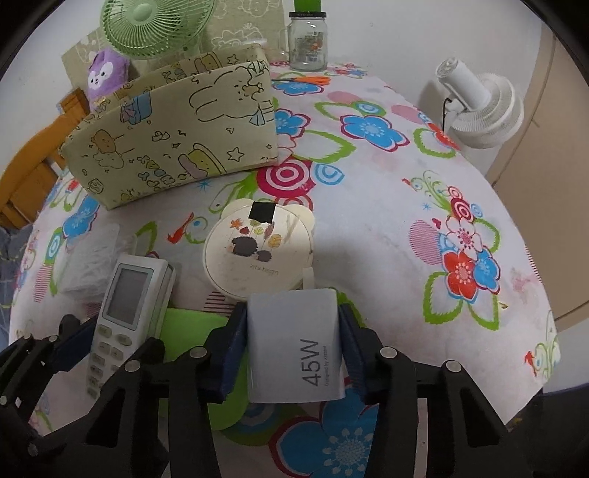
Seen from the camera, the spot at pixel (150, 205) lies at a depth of 0.181 m.
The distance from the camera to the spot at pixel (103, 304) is 0.105 m.
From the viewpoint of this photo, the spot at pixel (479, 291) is 0.126 m away.
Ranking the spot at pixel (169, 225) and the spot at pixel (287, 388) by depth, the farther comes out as the spot at pixel (169, 225).
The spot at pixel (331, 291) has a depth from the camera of 0.110 m.
